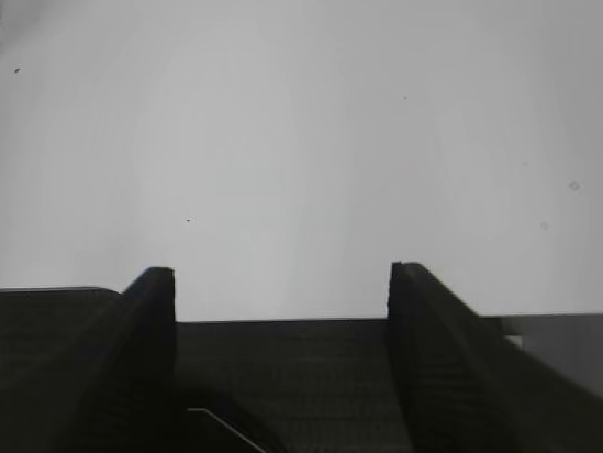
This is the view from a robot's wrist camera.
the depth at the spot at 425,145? 38.2 cm
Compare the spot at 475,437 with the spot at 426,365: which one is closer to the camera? The spot at 475,437
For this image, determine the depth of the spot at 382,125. 38.5 cm
